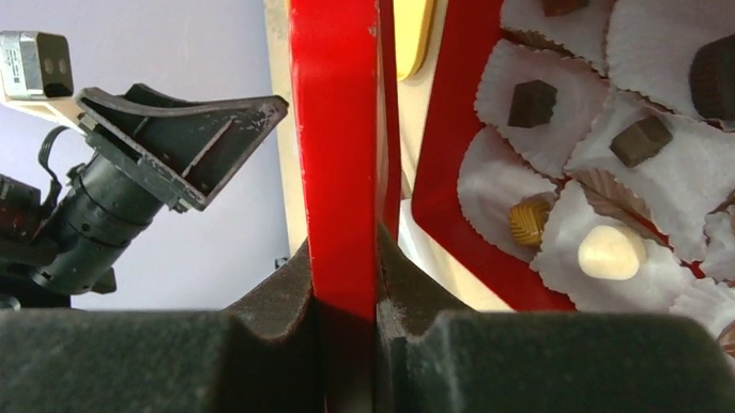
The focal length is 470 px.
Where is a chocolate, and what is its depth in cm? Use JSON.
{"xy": [722, 67], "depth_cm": 19.8}
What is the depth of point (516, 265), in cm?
30.8
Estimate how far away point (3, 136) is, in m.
0.648
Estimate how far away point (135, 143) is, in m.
0.281
